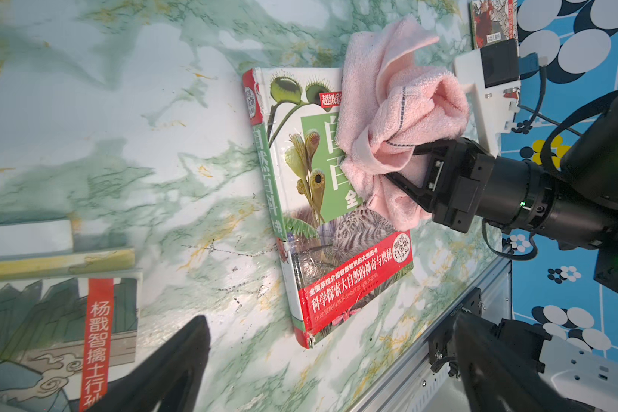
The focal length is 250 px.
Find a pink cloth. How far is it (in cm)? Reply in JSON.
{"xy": [405, 107], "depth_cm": 21.3}
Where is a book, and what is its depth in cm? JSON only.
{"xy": [345, 255], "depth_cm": 27.9}
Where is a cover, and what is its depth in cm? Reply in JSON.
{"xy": [42, 331], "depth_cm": 14.1}
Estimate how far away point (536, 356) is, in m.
0.40
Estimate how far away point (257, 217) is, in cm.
23.9
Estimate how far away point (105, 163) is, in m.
0.17
